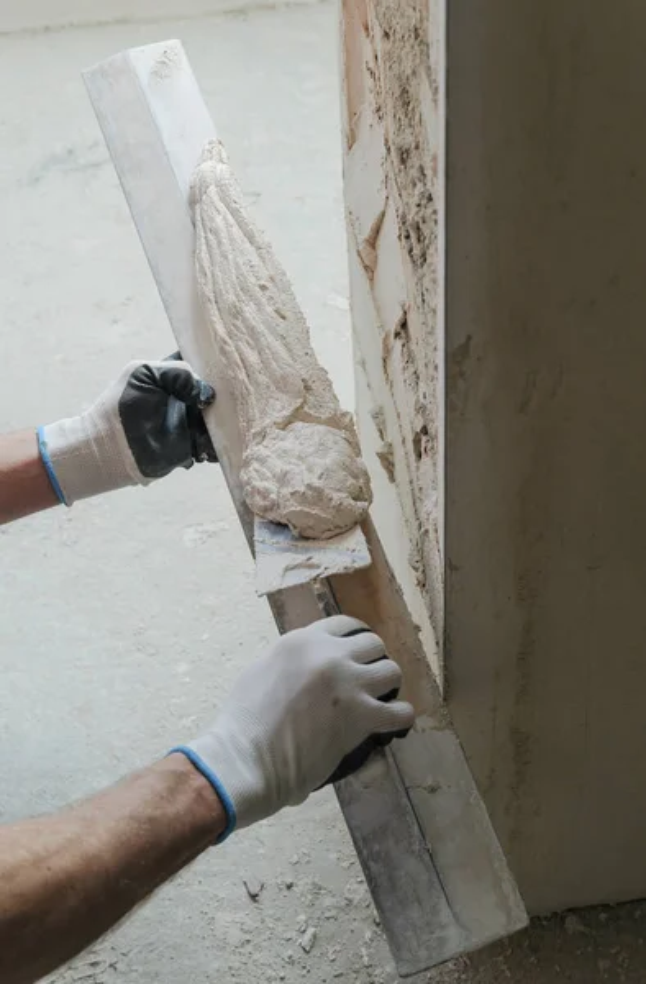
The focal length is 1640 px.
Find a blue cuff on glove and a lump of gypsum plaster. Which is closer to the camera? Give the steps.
Blue cuff on glove: pixel (215, 786), depth ≈ 121.9 cm
Lump of gypsum plaster: pixel (272, 371), depth ≈ 135.6 cm
Comparison: 121.9 < 135.6
Closer: blue cuff on glove
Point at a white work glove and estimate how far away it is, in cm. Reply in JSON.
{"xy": [299, 719], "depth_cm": 122.7}
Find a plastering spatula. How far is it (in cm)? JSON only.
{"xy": [420, 769], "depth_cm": 119.7}
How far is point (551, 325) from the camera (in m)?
1.03
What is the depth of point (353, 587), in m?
1.29
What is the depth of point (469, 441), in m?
1.08
